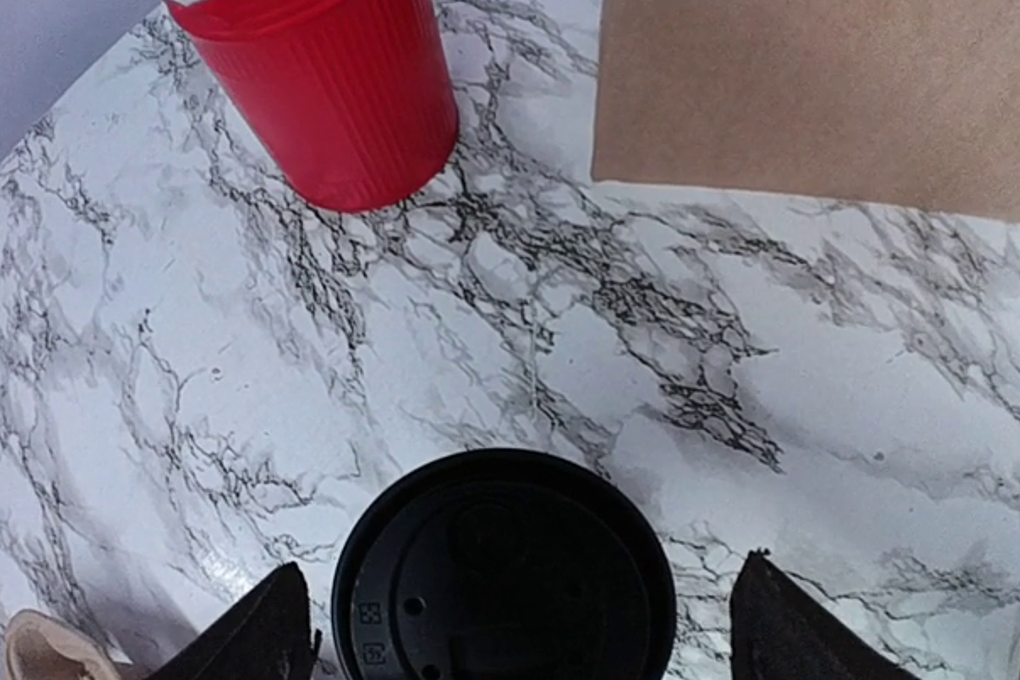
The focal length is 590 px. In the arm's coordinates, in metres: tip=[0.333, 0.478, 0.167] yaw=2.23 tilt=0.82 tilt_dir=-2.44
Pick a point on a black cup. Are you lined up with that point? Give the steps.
Black cup: at (504, 581)
Going straight down, the gripper lands at: (527, 581)
Error right in the picture ≈ -0.005 m
Error up in the picture ≈ 0.000 m
Picture right, in the arm's axes = (cos(yaw), sin(yaw)) = (cos(2.23), sin(2.23)) = (-0.612, 0.790)
Picture up, in the arm's axes = (-sin(yaw), cos(yaw)) = (-0.790, -0.612)
Move = error right × picture right + error up × picture up = -0.005 × (-0.612, 0.790) + 0.000 × (-0.790, -0.612) = (0.003, -0.004) m
New position = tip + move = (0.333, 0.478) + (0.003, -0.004) = (0.336, 0.474) m
Distance to move = √(0.003² + (-0.004)²) = 0.005 m
Lined up (within 0.02 m)? 0.005 < 0.02, so yes
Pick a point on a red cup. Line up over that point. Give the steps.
Red cup: at (323, 51)
Going straight down, the gripper lands at: (527, 581)
Error right in the picture ≈ -0.070 m
Error up in the picture ≈ 0.171 m
Picture right, in the arm's axes = (cos(yaw), sin(yaw)) = (cos(2.23), sin(2.23)) = (-0.612, 0.790)
Picture up, in the arm's axes = (-sin(yaw), cos(yaw)) = (-0.790, -0.612)
Move = error right × picture right + error up × picture up = -0.070 × (-0.612, 0.790) + 0.171 × (-0.790, -0.612) = (-0.092, -0.160) m
New position = tip + move = (0.333, 0.478) + (-0.092, -0.160) = (0.241, 0.318) m
Distance to move = √((-0.092)² + (-0.160)²) = 0.185 m
Lined up to begin with (within 0.02 m)? 0.185 ≥ 0.02, so no
